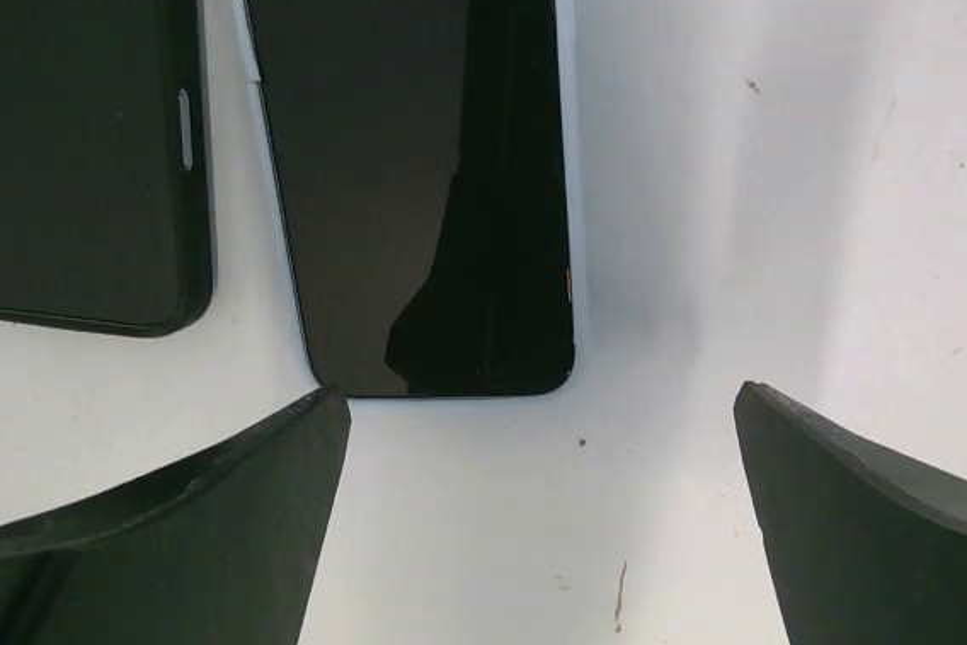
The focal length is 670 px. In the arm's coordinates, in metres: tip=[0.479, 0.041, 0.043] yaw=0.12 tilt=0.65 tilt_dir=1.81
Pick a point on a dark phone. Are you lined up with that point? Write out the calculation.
Dark phone: pixel (409, 150)
Going straight down, the gripper lands at: (551, 374)
Offset right in the image ≈ -0.032 m
Offset up in the image ≈ 0.056 m
Image right, in the arm's axes = (cos(yaw), sin(yaw)) = (cos(0.12), sin(0.12)) = (0.993, 0.120)
Image up, in the arm's axes = (-sin(yaw), cos(yaw)) = (-0.120, 0.993)
Move = offset right * image right + offset up * image up = -0.032 * (0.993, 0.120) + 0.056 * (-0.120, 0.993) = (-0.038, 0.052) m
New position = tip + move = (0.479, 0.041) + (-0.038, 0.052) = (0.441, 0.093) m
Length of the move = sqrt((-0.038)^2 + 0.052^2) = 0.064 m
Lined up (within 0.02 m)? 0.064 >= 0.02, so no
